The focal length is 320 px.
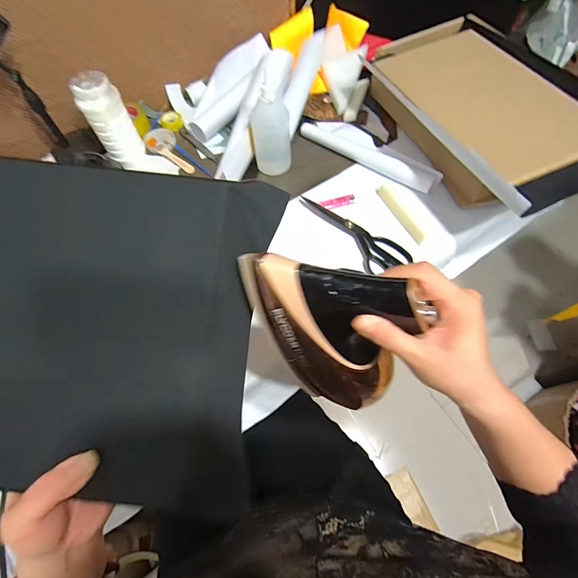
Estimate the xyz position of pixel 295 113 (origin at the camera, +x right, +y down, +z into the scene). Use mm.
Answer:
(16, -407, 739)

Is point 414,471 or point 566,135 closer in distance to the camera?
point 566,135

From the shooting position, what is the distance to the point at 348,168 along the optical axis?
0.696m

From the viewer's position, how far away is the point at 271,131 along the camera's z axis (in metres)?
0.609

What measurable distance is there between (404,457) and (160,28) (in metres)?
1.491

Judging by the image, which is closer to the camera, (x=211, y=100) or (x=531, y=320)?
(x=211, y=100)

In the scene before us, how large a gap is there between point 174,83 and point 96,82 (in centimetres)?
24.1

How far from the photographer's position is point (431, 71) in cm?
65.6

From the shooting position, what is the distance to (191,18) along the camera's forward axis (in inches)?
28.85

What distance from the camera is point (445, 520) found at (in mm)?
1051

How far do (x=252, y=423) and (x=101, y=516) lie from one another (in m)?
0.285

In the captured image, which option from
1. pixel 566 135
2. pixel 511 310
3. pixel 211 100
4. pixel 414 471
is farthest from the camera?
pixel 511 310

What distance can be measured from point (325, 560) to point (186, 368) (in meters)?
0.187

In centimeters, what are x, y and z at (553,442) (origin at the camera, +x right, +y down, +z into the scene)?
(24.2, 14.1, 29.2)

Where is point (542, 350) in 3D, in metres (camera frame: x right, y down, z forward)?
(0.937, 0.227, 1.173)

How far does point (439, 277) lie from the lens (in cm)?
25.4

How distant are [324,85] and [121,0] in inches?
18.41

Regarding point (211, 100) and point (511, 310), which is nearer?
point (211, 100)

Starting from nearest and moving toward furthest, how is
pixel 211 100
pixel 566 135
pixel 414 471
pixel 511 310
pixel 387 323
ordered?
pixel 387 323
pixel 566 135
pixel 211 100
pixel 414 471
pixel 511 310

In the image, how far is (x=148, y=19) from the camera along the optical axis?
27.40 inches

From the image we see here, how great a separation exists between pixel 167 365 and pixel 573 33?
5.581 feet

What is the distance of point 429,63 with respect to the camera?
0.656 m

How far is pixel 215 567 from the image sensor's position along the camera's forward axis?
0.271 metres
